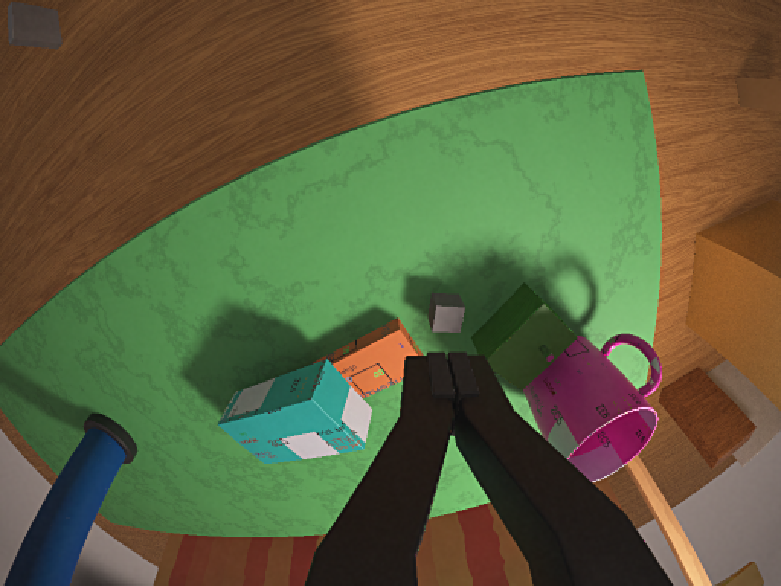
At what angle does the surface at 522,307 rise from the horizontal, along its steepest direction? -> 90 deg.
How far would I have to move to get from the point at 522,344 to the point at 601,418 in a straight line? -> 8.6 centimeters.
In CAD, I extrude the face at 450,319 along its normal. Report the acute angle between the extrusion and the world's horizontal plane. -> 90 deg.
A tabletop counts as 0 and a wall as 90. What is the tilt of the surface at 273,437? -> 11 deg.
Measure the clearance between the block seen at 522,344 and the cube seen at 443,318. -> 2.5 centimeters.
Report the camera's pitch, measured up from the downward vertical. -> 26 deg.
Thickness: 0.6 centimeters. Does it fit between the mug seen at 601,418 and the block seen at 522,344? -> Yes.
